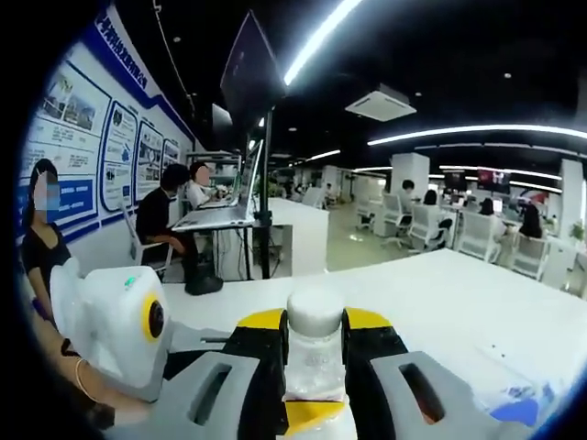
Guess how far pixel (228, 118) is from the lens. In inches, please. Roughly 45.5 inches.
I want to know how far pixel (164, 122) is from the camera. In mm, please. Roughly 2288 millimeters.
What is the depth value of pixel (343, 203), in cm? Roughly 575.3 centimeters.
